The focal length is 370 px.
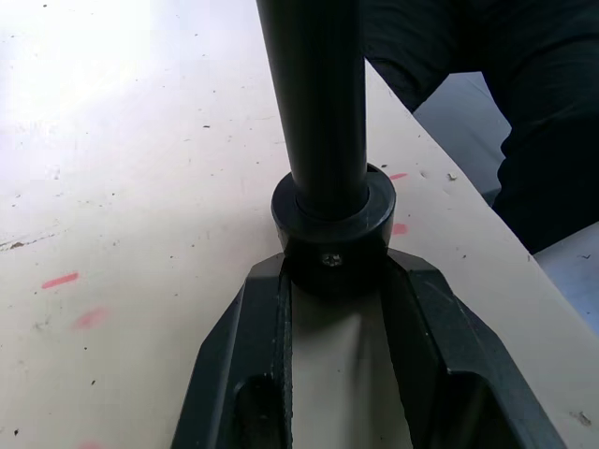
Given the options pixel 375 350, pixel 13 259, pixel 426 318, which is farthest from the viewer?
pixel 13 259

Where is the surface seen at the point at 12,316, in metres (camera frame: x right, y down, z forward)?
(-0.081, 0.026, 0.102)

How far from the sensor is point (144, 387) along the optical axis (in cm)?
8.6

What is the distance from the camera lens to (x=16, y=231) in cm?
12.2

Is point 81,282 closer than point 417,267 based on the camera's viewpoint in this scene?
No

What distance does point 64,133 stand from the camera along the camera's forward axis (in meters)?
0.151

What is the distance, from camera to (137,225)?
11.7 cm

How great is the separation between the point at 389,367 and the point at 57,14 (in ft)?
0.883

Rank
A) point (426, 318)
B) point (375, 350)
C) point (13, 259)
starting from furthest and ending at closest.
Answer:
point (13, 259), point (375, 350), point (426, 318)

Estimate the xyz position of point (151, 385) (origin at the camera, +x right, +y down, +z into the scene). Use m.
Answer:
(-0.035, 0.038, 0.086)

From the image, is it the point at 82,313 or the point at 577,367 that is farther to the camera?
the point at 82,313

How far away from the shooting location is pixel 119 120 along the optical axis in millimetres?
152

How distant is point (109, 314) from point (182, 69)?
0.120 meters

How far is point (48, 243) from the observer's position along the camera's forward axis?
0.384ft

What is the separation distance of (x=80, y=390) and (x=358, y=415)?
66mm

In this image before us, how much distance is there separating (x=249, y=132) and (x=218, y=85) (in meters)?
0.037

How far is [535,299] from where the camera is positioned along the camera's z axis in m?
0.088

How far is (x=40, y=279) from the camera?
109 mm

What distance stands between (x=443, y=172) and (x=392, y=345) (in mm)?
60

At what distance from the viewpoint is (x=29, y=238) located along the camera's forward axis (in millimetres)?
119

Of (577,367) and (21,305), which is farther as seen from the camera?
(21,305)

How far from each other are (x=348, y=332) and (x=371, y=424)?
21mm

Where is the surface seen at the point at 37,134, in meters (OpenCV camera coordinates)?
(-0.110, -0.037, 0.153)
